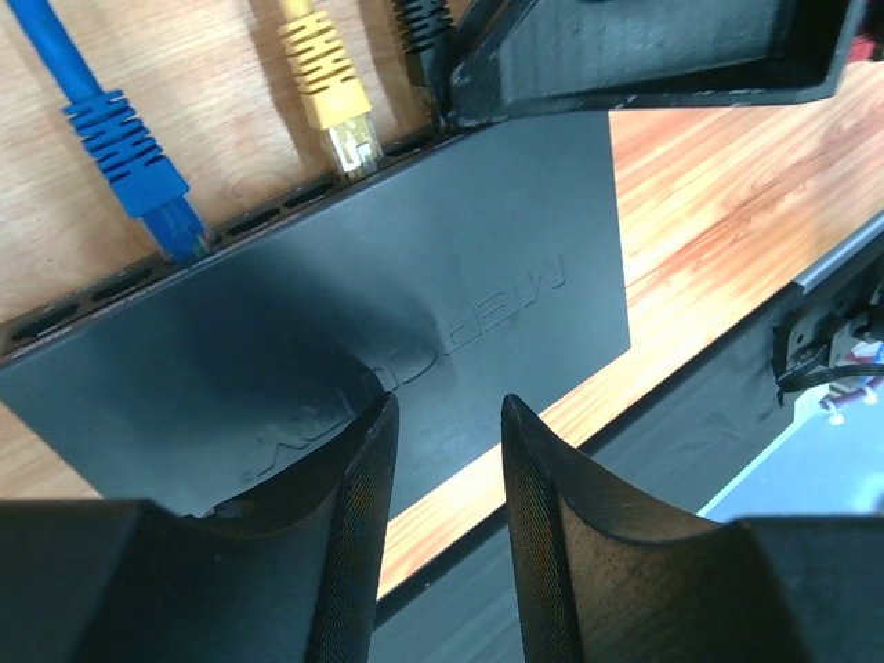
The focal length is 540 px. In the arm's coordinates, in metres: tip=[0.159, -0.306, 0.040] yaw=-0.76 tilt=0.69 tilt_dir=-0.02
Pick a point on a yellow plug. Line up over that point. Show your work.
Yellow plug: at (333, 93)
Where the gripper would land: (431, 395)
Gap right in the picture ≈ -0.021 m
Gap up in the picture ≈ 0.080 m
Picture right, in the arm's axes = (cos(yaw), sin(yaw)) = (cos(-0.76), sin(-0.76)) = (0.725, -0.689)
Picture up, in the arm's axes = (-sin(yaw), cos(yaw)) = (0.689, 0.725)
Move = gap right × picture right + gap up × picture up = -0.021 × (0.725, -0.689) + 0.080 × (0.689, 0.725) = (0.040, 0.072) m
Goal = tip + move = (0.159, -0.306) + (0.040, 0.072) = (0.199, -0.234) m
Length of the move = √(0.040² + 0.072²) = 0.082 m
Lined up before moving (within 0.02 m)? 0.082 ≥ 0.02, so no
